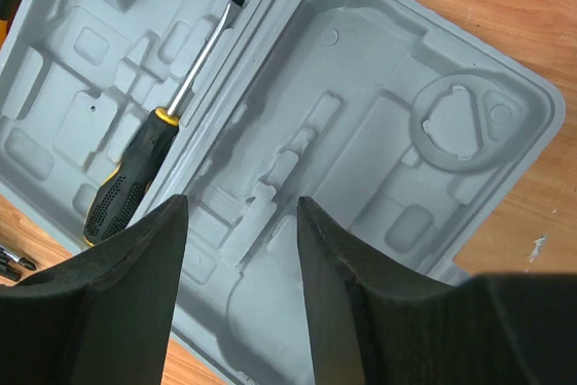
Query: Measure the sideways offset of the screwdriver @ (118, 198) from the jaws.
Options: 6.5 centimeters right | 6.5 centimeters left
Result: 6.5 centimeters left
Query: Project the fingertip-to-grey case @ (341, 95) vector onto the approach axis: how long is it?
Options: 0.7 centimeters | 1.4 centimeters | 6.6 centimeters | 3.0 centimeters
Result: 6.6 centimeters
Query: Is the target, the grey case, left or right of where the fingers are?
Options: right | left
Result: right
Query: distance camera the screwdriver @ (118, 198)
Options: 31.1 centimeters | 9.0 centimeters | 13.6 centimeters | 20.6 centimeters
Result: 20.6 centimeters
